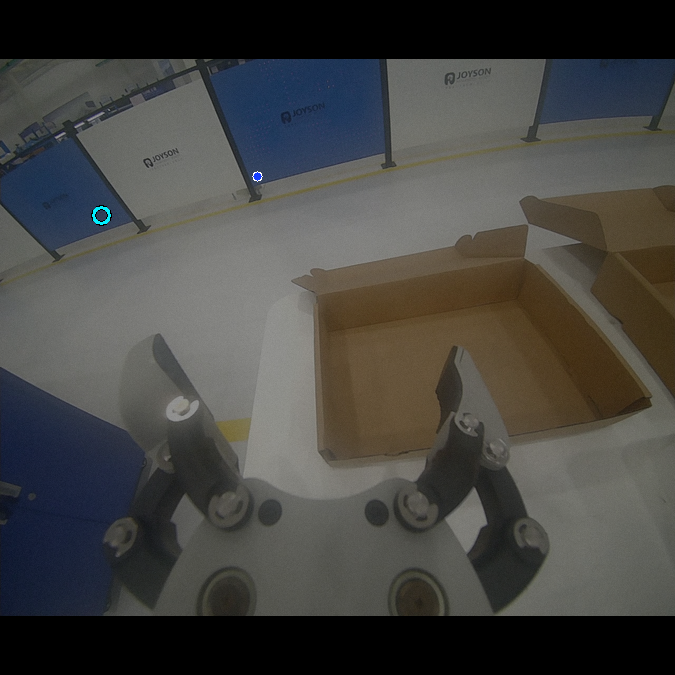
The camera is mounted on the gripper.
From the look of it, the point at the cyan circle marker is 10 ft from the camera.
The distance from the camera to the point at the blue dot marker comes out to 9 ft.
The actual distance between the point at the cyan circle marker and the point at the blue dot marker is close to 7 ft.
